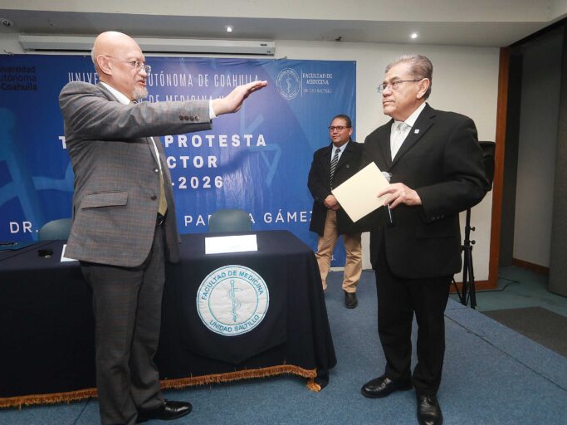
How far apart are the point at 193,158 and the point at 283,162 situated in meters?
0.97

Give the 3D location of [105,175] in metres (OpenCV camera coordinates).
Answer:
(-0.66, -0.14, 1.21)

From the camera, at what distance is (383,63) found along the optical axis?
12.1 ft

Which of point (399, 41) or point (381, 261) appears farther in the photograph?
point (399, 41)

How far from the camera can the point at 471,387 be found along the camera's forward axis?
182cm

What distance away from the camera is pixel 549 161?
4.24 meters

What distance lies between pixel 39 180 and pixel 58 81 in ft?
3.29

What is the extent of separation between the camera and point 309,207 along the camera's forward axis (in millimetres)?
3714

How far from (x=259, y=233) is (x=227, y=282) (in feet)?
1.88

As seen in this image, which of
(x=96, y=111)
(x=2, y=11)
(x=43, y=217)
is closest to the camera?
(x=96, y=111)

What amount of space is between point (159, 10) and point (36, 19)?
1.13 metres

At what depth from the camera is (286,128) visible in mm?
3593

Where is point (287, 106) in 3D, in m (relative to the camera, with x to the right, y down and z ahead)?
(0.04, -1.13, 3.57)

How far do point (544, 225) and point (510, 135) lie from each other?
1262 mm

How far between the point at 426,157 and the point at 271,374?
1.34 metres

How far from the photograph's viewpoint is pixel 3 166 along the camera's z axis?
3.21 meters

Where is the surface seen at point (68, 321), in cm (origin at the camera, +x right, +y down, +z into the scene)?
(-103, 52, 156)

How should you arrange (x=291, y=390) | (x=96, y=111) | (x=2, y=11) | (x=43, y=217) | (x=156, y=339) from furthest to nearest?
(x=43, y=217) → (x=2, y=11) → (x=291, y=390) → (x=156, y=339) → (x=96, y=111)

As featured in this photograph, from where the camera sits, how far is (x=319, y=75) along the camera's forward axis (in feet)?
11.7

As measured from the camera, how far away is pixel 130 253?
1.24 m

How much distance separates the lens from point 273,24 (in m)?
3.14

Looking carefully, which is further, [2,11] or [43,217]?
[43,217]

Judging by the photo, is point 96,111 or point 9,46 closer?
point 96,111
